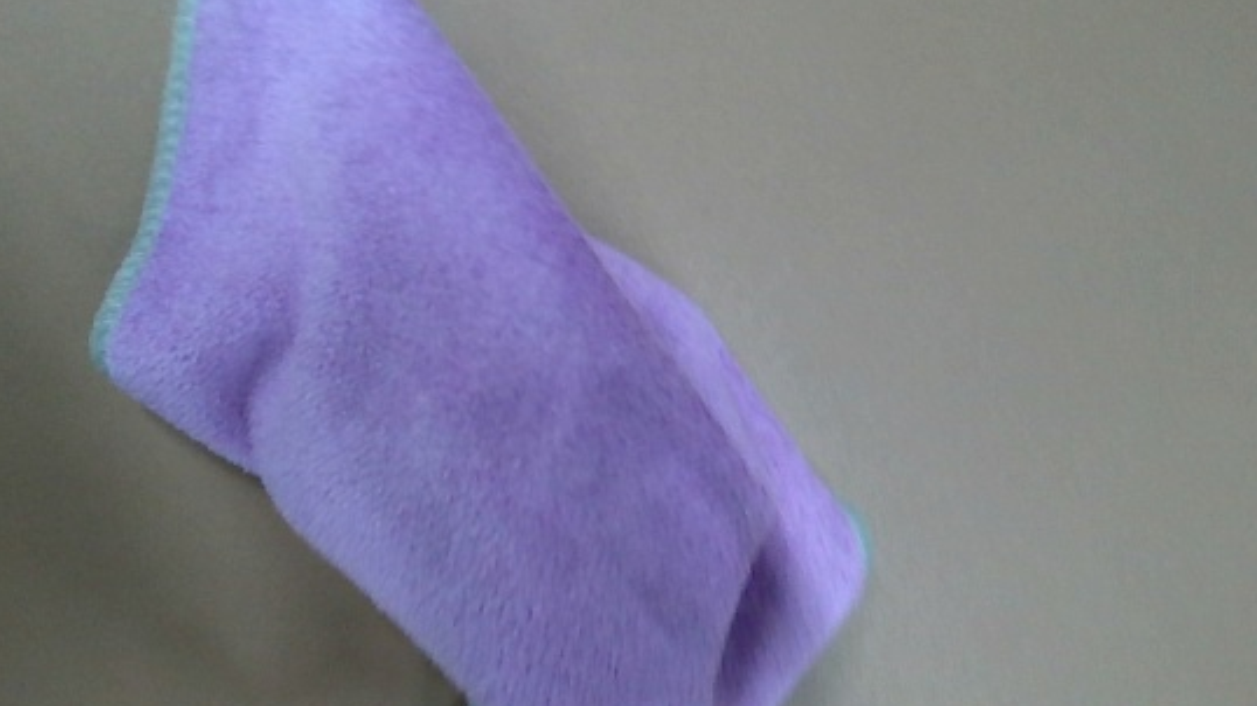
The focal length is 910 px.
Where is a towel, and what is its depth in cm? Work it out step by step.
Pixel: (358, 298)
Endpoints: (257, 476), (573, 224)
Size in pixels = sqrt((573 - 257)**2 + (476 - 224)**2) = 404 px
True size ~ 8.7 cm
Distance = focal length * true size / size in pixels = 910 * 8.7 / 404 = 19.6 cm
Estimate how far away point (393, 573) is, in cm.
18.2
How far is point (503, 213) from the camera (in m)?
0.20
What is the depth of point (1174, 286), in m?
0.22
